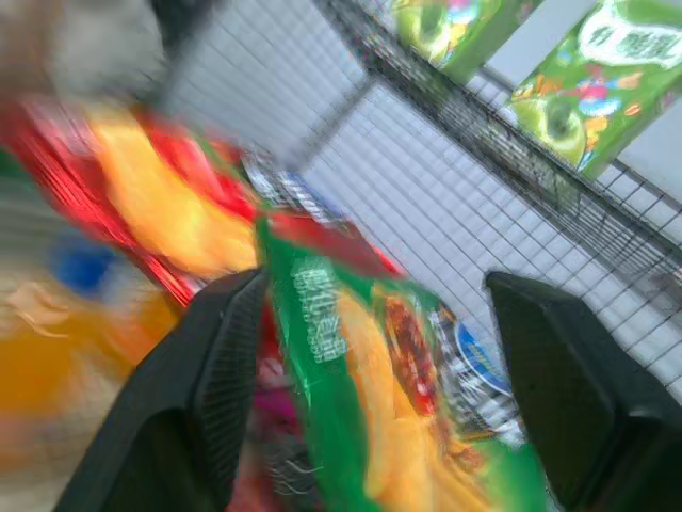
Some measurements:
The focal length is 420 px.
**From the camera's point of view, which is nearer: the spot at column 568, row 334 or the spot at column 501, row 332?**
the spot at column 568, row 334

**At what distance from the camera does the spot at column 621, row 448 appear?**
6.1 centimetres

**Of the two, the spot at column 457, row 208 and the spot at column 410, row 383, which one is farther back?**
the spot at column 457, row 208

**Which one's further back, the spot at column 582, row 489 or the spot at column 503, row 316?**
the spot at column 503, row 316

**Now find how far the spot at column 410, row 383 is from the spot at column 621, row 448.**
7.9 centimetres

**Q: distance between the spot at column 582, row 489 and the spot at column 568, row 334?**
2.4 centimetres

